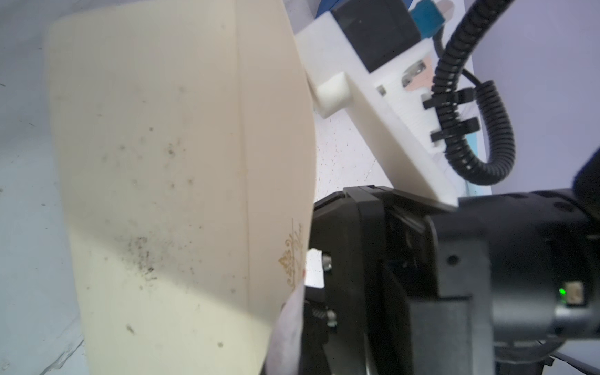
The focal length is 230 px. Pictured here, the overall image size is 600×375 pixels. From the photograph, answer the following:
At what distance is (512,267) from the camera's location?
8.1cm

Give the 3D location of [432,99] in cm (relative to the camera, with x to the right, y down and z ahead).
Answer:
(5.9, -3.7, 10.4)

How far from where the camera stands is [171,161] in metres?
0.105

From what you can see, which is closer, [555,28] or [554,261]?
[554,261]

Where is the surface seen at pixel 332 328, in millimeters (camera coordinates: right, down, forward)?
(13, 55, 97)

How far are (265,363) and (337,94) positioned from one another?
0.303ft

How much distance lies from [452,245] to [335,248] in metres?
0.041

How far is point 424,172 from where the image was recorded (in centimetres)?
8.5

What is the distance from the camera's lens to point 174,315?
116 millimetres

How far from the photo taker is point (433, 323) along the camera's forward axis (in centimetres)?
6.1

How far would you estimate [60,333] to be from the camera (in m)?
0.178

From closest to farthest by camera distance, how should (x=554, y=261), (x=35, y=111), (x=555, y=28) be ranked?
(x=554, y=261) < (x=35, y=111) < (x=555, y=28)

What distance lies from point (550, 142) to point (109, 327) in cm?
73.1

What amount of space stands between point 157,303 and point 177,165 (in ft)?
0.230

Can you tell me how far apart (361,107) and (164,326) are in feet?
0.459

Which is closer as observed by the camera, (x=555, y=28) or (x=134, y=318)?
(x=134, y=318)

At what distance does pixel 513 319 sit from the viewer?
3.18 inches

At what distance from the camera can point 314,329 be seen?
80mm

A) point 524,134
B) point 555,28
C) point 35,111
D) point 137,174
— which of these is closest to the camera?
point 137,174

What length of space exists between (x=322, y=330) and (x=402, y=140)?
0.081 m

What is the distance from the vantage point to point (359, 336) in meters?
0.087

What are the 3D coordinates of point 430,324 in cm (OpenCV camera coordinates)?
(3.4, 3.4, 6.1)
